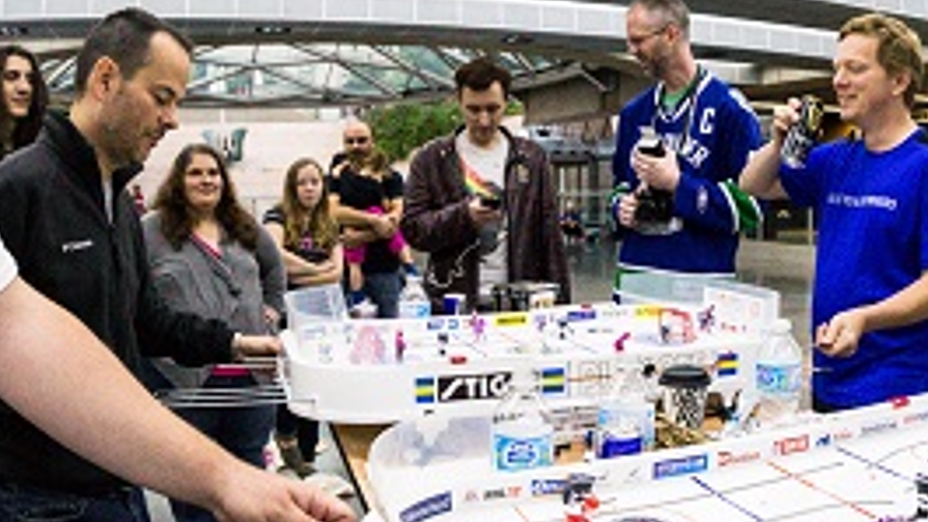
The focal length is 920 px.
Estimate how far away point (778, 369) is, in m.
2.299
